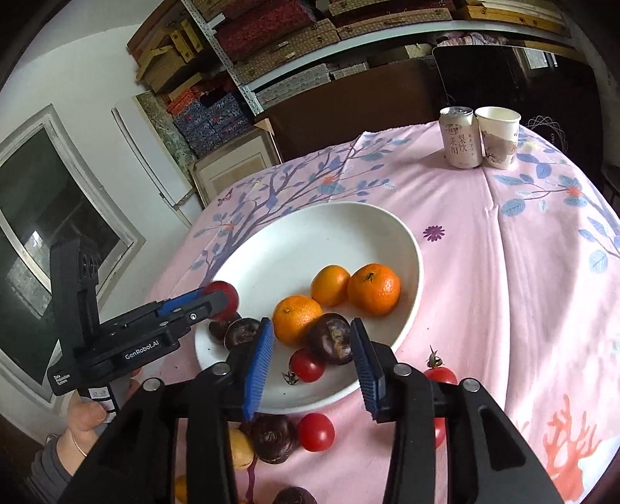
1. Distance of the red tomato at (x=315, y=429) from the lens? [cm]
14.1 centimetres.
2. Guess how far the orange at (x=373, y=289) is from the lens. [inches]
7.2 inches.
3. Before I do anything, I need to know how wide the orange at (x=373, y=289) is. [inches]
1.7 inches.
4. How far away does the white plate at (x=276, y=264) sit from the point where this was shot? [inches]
12.4 inches.
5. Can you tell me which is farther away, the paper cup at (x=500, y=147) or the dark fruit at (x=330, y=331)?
The paper cup.
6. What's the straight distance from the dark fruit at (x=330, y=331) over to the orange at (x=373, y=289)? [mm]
47 millimetres.
